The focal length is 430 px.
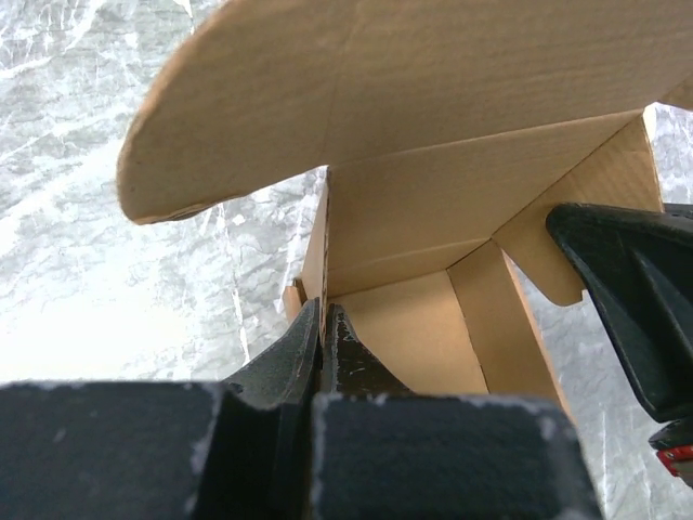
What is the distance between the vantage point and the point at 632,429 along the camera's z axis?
11.56 inches

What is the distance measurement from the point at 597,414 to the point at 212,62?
326mm

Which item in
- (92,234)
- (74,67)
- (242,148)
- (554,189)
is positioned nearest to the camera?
(242,148)

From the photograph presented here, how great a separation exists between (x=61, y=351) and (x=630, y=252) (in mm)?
254

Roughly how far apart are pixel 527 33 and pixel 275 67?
1.99 inches

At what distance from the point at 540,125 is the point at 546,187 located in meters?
0.058

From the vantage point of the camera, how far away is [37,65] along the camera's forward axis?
9.66 inches

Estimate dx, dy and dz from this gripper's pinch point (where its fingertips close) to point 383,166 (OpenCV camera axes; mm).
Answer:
(16, -44, -35)

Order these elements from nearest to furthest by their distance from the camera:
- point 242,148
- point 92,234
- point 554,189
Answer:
point 242,148
point 554,189
point 92,234

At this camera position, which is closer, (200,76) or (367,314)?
(200,76)

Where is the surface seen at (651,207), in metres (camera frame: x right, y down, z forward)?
(0.100, -0.018, 0.137)

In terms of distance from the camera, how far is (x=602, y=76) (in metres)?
0.103

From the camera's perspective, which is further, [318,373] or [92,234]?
[92,234]

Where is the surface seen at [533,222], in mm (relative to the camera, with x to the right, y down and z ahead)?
(82, -17, 184)

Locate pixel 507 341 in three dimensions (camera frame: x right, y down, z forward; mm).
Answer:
(90, 44, 234)

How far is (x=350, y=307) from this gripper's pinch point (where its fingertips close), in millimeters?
108

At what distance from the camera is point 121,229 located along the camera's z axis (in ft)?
0.772

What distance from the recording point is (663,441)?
0.412 ft

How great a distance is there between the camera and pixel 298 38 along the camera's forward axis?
0.066 metres

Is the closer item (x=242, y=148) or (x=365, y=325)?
(x=242, y=148)

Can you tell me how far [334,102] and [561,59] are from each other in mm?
53

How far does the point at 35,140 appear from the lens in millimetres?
235

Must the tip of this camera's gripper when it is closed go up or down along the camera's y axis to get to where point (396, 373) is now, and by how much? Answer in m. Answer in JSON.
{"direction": "down", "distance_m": 0.048}

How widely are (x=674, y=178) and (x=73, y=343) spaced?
1.558 feet

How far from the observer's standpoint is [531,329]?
21.5 cm

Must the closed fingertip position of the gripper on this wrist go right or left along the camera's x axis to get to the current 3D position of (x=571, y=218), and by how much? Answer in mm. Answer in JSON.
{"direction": "right", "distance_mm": 90}

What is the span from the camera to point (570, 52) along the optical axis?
0.091 meters
